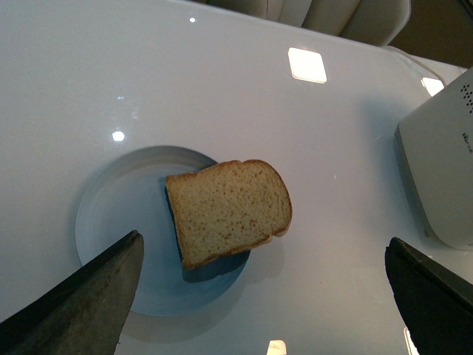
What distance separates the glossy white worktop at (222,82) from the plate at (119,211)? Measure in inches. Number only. 10.7
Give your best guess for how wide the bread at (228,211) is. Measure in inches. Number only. 5.5
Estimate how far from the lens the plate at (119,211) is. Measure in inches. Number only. 13.3
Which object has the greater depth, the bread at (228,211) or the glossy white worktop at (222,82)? glossy white worktop
